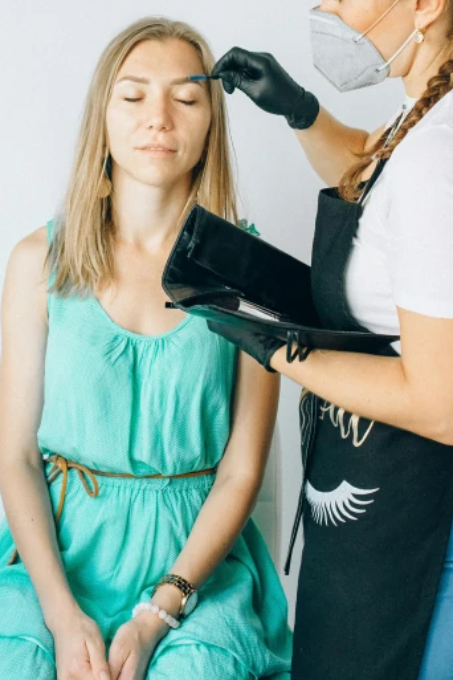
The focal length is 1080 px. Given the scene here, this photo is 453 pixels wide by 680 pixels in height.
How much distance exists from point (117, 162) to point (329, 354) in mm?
578

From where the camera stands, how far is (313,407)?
1.38 metres

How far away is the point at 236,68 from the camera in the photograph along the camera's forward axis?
155 cm

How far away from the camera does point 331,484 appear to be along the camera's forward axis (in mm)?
1299

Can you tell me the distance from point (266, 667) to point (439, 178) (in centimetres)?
76

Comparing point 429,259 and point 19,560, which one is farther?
point 19,560

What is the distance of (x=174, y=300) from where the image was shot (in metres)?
1.28

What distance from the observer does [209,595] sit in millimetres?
1541

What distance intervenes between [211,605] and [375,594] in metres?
0.34

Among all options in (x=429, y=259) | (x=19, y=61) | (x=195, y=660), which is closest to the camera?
(x=429, y=259)

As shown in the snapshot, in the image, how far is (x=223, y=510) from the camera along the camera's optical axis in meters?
1.57

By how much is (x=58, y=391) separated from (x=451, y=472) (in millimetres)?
632

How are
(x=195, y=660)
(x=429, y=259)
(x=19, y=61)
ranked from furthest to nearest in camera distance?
(x=19, y=61)
(x=195, y=660)
(x=429, y=259)

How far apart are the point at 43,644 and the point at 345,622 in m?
0.42

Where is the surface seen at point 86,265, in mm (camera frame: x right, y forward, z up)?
(-212, 1628, 112)

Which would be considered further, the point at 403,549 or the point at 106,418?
the point at 106,418

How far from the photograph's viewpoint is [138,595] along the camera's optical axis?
5.09ft

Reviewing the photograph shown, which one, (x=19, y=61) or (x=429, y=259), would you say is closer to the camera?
(x=429, y=259)

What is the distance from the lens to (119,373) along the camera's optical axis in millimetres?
1591

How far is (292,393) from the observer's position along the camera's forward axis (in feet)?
6.96

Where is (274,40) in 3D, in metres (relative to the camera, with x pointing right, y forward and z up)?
(0.09, 1.95, 0.54)

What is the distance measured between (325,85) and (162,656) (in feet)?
3.57

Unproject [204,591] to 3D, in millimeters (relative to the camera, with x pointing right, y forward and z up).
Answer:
(-32, 1555, -362)
